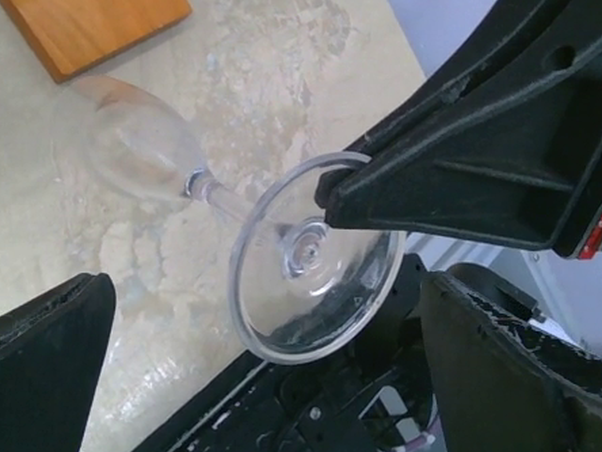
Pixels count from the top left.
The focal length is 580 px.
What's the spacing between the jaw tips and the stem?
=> 29.7 centimeters
